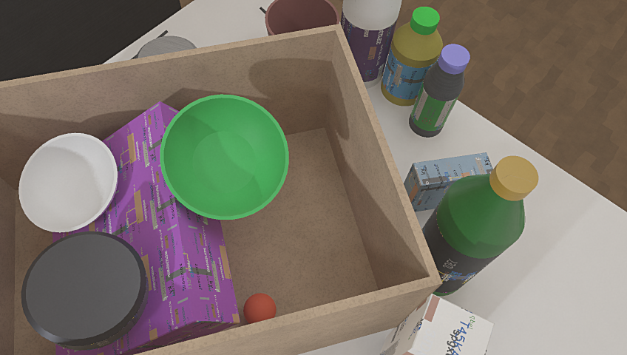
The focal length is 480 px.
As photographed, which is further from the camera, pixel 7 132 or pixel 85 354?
pixel 7 132

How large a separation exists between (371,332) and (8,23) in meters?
0.730

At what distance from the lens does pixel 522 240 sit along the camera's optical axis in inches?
21.70

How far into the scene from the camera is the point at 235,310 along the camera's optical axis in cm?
40.8

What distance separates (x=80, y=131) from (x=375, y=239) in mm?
317

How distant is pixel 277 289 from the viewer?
511 mm

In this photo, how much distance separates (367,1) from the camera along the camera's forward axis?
0.522m

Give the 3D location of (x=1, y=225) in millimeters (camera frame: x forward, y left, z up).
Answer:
(501, 324, -49)

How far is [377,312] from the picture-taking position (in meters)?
0.387

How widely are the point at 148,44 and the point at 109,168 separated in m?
0.142

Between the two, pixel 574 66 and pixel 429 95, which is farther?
pixel 574 66

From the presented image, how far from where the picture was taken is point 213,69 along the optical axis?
462 mm

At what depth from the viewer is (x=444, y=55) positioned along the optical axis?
1.662 ft

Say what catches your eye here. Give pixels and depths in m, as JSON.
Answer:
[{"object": "ball", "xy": [259, 308], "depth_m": 0.469}, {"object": "can", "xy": [85, 291], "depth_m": 0.352}, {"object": "bowl", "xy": [224, 157], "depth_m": 0.442}]

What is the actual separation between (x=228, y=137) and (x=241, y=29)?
292 millimetres

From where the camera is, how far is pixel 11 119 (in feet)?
1.473

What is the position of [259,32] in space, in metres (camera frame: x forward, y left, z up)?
(0.679, 0.075, 0.203)
